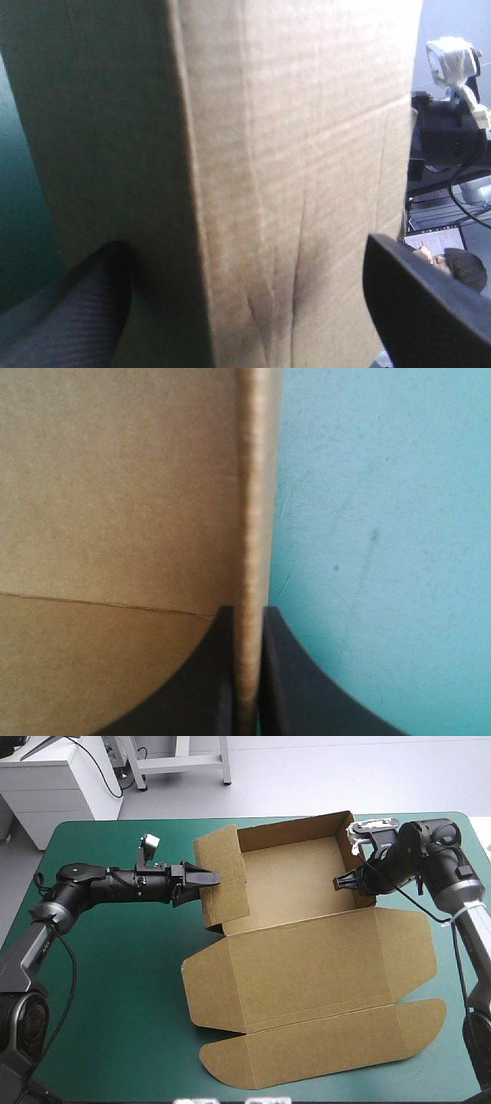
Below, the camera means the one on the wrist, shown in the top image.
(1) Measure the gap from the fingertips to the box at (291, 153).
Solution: About 4 centimeters
